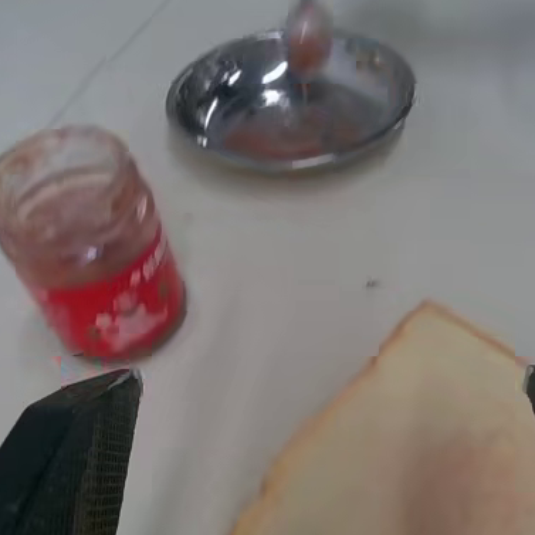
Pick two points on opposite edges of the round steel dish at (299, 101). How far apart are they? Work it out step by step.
Real size ≈ 13.8 cm
Endpoints: (166, 101), (412, 101)
Size in the image = 412 − 166 = 246 px
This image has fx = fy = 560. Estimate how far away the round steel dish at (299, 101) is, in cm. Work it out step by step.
Distance from the camera = focal length × real size ÷ size in the image = 560 × 13.8 ÷ 246 = 31.4 cm
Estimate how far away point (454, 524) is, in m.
0.173
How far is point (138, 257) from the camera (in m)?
0.199
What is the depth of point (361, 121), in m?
0.323
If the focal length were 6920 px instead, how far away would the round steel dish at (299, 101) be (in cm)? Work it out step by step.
Distance from the camera = focal length × real size ÷ size in the image = 6920 × 13.8 ÷ 246 = 388.2 cm
